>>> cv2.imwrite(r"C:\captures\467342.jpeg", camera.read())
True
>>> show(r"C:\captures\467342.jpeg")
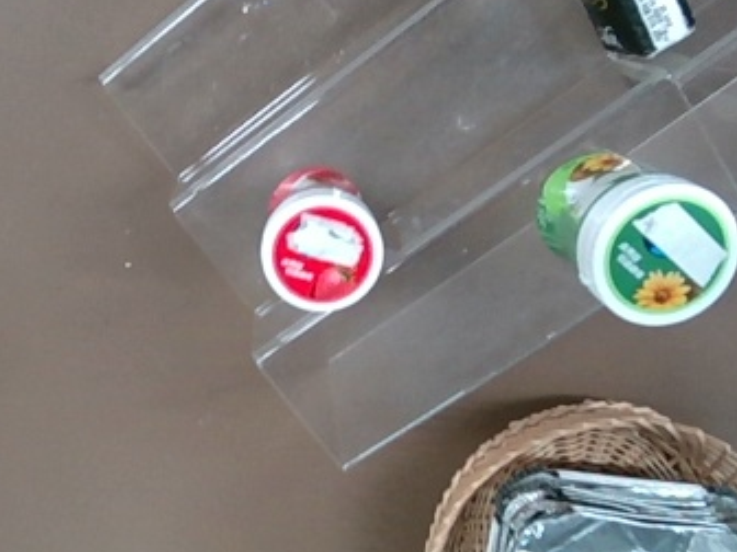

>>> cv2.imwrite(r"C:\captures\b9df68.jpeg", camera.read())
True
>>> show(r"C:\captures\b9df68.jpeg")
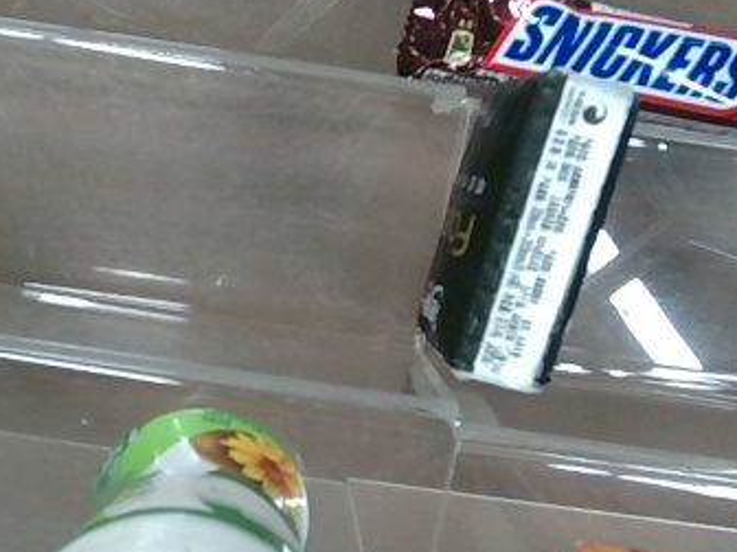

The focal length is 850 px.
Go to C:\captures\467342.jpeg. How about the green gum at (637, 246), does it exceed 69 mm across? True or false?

False.

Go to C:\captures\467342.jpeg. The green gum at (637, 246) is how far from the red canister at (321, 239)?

134 mm.

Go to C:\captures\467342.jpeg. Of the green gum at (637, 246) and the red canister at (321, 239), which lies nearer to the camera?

The green gum.

